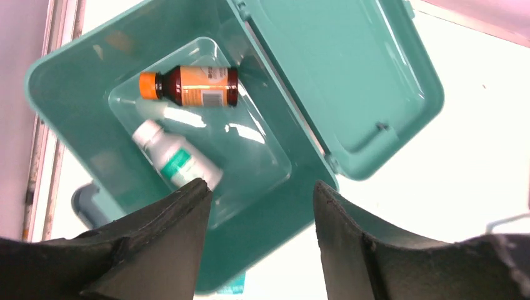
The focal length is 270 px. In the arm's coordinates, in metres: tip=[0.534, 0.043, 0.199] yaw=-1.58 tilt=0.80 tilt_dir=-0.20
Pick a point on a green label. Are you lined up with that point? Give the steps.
Green label: pixel (181, 157)
Where the gripper would land if lowered straight down: (238, 150)
Offset right in the image ≈ -0.062 m
Offset up in the image ≈ -0.002 m
Image right, in the arm's axes = (cos(yaw), sin(yaw)) = (cos(-1.58), sin(-1.58)) = (-0.009, -1.000)
Image up, in the arm's axes = (-sin(yaw), cos(yaw)) = (1.000, -0.009)
Move = offset right * image right + offset up * image up = -0.062 * (-0.009, -1.000) + (-0.002) * (1.000, -0.009) = (-0.001, 0.062) m
New position = tip + move = (0.534, 0.043) + (-0.001, 0.062) = (0.533, 0.105) m
Length of the move = sqrt((-0.001)^2 + 0.062^2) = 0.062 m
Lined up (within 0.02 m)? 0.062 >= 0.02, so no
